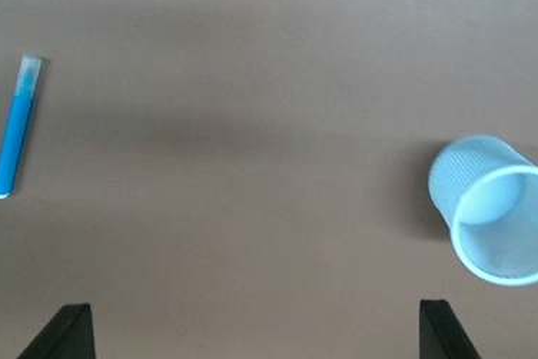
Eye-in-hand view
<question>Is 20cm more than the distance from the fingertips to the blue cup seen at (511, 213)? Answer yes or no.</question>
<answer>no</answer>
<question>How far past the fingertips, in the pointing direction, is the blue marker seen at (22, 103), in centimeters?</question>
<answer>30.9</answer>
<question>How far to the left or right of where the gripper is pointing is the blue marker seen at (22, 103), in centimeters? Positive means right.</question>
<answer>-21.6</answer>
<question>Tell me the up/down offset of the blue marker seen at (22, 103) relative to the end effector's line of sight in the wrist image. (Unit: centimeters) Positive means up.</question>
<answer>2.9</answer>
